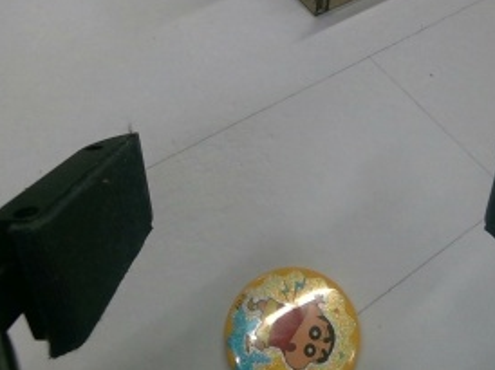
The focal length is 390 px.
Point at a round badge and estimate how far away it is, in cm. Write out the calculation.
Position in the image: (291, 333)
Edge pixels: (224, 336), (358, 336)
Apparent size = 358 - 224 = 134 px
Real size ≈ 4.4 cm
Depth = focal length × real size / apparent size = 390 × 4.4 / 134 = 12.8 cm
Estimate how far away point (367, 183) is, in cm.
16.1
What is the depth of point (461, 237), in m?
0.151
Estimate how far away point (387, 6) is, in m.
0.212
